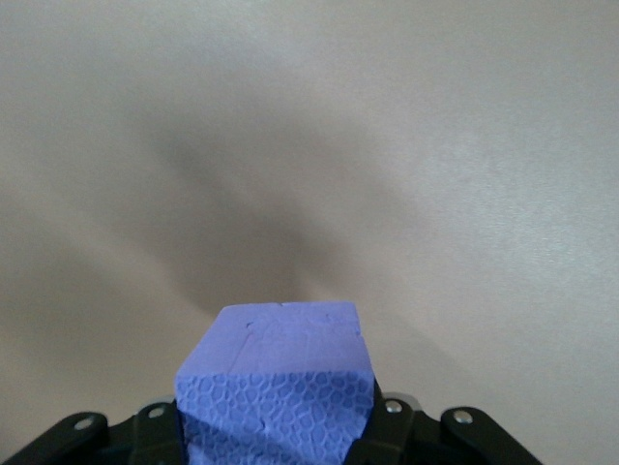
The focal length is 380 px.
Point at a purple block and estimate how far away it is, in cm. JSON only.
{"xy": [276, 385], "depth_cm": 10.6}
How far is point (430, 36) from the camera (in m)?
0.201
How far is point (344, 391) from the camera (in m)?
0.106
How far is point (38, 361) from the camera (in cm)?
28.8
